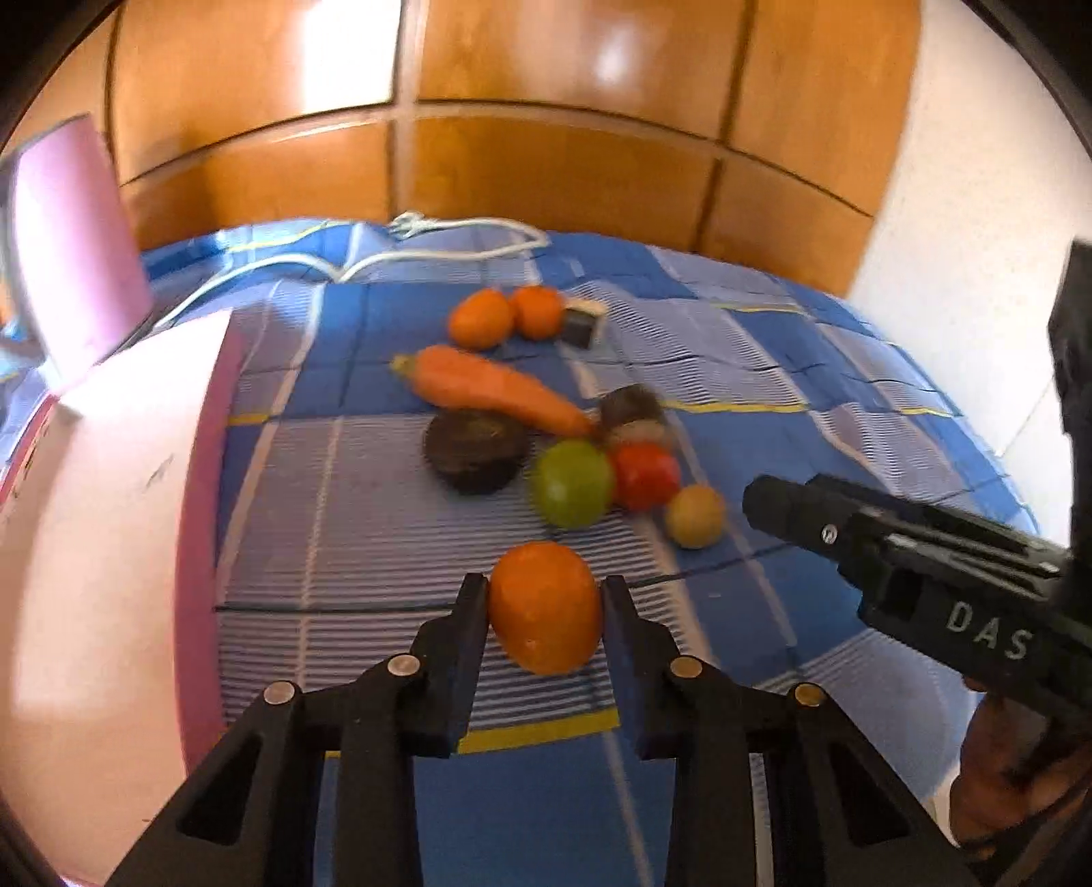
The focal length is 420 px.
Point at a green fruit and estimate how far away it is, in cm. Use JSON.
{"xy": [571, 482], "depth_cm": 15.0}
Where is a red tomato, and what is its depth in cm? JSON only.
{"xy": [643, 475], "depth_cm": 16.3}
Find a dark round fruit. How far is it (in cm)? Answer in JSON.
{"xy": [476, 452], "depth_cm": 16.2}
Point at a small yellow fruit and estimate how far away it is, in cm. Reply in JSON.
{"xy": [695, 516], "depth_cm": 15.5}
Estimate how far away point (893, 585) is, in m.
0.06
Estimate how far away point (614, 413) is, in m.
0.18
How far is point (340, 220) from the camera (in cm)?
36.1
